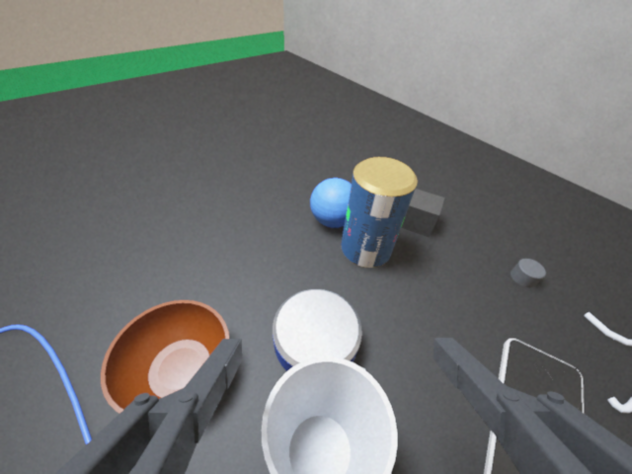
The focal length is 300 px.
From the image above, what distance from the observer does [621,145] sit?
1.528 ft

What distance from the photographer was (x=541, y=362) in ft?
0.976

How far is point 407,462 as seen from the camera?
24.3 centimetres

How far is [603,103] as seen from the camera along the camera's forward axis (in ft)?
1.511

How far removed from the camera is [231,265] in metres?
0.370

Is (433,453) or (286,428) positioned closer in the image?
(286,428)

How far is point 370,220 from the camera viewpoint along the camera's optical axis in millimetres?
317

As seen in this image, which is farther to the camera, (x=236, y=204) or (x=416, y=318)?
(x=236, y=204)

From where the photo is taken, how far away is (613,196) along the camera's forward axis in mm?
500

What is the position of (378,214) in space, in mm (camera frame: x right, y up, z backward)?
(64, 23, -309)

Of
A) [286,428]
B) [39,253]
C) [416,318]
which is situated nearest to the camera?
[286,428]

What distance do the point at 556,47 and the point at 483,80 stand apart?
4.57 inches

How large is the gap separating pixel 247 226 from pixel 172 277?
11.6 cm

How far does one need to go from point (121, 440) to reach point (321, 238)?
1.090 ft

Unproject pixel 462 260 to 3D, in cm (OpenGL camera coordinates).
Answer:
(19.3, -3.1, -39.5)

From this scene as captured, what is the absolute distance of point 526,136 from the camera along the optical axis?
0.559 m

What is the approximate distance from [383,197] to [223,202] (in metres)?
0.256

